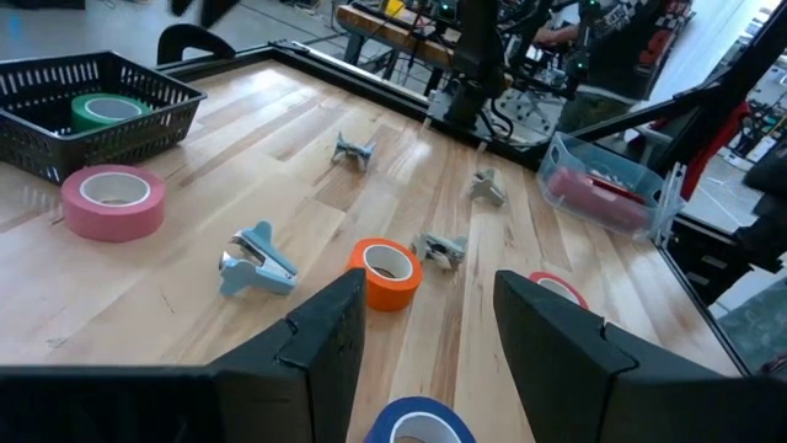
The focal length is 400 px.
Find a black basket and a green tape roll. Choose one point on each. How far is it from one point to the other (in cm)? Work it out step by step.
Black basket: pixel (42, 81), depth ~ 34.6 cm
Green tape roll: pixel (100, 110), depth ~ 36.7 cm
Offset in the image plane ~ 3.9 cm
Depth offset = 36.7 - 34.6 = 2.1 cm
Total distance = sqrt(offset in the image plane**2 + depth offset**2) = sqrt(3.9**2 + 2.1**2) = 4.4 cm
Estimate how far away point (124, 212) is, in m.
0.275
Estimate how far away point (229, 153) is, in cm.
42.8
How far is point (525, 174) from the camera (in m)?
0.719
